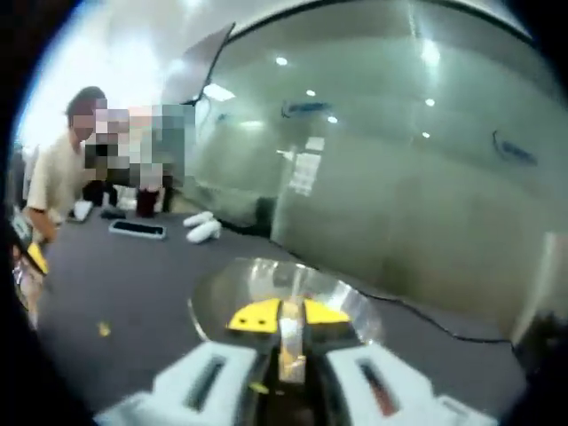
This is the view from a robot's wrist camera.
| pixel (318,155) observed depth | 61.1 centimeters |
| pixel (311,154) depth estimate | 62.4 centimeters |
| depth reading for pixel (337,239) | 56.7 centimeters |
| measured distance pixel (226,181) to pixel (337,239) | 63.1 centimeters |
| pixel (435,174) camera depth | 38.9 centimeters |
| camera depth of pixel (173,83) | 63.9 centimeters |
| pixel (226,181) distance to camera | 90.3 centimeters |
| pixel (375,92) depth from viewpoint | 47.9 centimeters |
